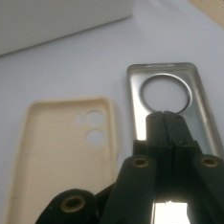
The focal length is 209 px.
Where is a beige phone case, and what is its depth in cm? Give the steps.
Position in the image: (62, 154)
Edges: (15, 163), (116, 163)
Size in the image = 116 - 15 = 101 px
Actual size ≈ 8.4 cm
Depth = focal length * actual size / size in the image = 209 * 8.4 / 101 = 17.4 cm
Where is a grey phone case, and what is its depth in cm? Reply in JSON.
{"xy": [169, 101], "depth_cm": 22.4}
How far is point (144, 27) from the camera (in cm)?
28.8
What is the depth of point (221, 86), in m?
0.243
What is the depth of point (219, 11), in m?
0.369
